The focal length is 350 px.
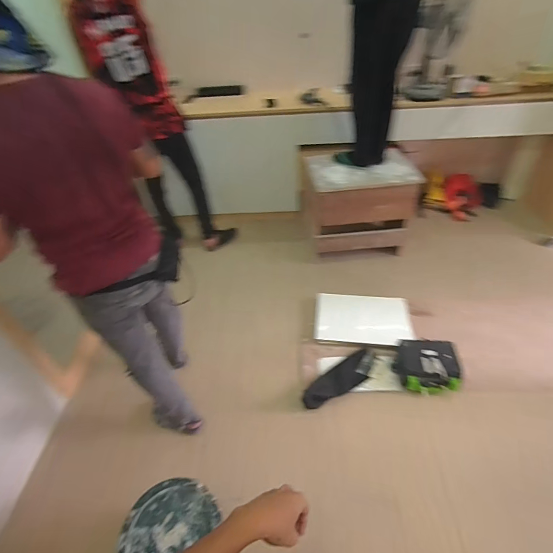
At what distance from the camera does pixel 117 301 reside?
117.0 cm

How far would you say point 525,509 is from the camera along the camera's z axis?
1.341 m

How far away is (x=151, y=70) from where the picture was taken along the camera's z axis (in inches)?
72.88

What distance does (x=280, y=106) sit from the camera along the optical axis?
238.0 centimetres

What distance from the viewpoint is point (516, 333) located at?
1.809m

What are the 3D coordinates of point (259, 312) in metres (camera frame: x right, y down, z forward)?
(-0.104, 0.228, 2.212)

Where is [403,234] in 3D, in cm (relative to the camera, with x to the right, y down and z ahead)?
(85.1, -28.2, 236.2)

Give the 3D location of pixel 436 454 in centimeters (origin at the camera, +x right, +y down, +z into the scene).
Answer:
(66.8, 74.4, 146.9)

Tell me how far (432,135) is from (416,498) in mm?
2074

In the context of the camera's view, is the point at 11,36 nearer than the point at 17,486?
Yes

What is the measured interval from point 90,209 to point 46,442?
1.266 meters

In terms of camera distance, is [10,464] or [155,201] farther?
[155,201]

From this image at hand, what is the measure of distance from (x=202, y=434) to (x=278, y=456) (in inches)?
14.13

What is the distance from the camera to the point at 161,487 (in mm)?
1135

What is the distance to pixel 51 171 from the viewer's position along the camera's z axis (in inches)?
35.06

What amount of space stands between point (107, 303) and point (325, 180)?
140.3 cm

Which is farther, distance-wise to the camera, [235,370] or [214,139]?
[214,139]

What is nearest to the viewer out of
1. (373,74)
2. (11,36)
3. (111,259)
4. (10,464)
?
(11,36)

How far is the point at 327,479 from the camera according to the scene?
1394mm

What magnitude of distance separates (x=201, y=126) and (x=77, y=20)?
0.758m

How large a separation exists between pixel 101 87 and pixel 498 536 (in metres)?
1.951

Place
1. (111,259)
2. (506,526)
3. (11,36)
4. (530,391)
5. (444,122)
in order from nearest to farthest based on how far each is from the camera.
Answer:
(11,36), (111,259), (506,526), (530,391), (444,122)

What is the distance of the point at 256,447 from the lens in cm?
152.2
